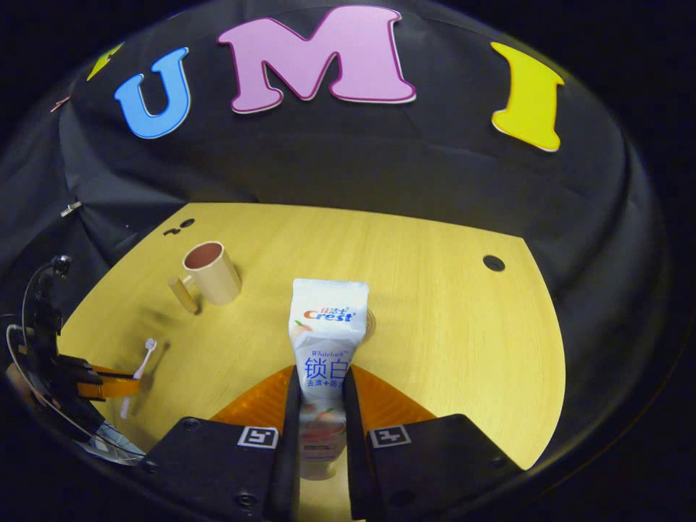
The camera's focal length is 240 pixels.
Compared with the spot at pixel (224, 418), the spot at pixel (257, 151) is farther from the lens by 40.5 cm.
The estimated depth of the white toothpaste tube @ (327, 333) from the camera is 11.0 cm.
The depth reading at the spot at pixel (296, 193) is 59.0 cm.
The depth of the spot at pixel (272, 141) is 44.5 cm.
